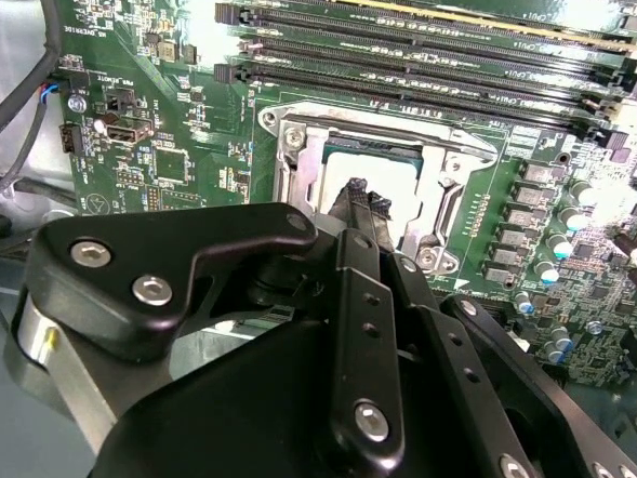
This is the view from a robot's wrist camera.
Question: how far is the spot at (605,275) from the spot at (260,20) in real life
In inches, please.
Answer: around 7.6 inches

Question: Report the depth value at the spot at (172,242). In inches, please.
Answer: around 3.3 inches

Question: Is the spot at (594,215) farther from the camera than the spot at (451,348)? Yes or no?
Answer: yes

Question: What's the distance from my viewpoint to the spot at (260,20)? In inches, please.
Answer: around 6.4 inches

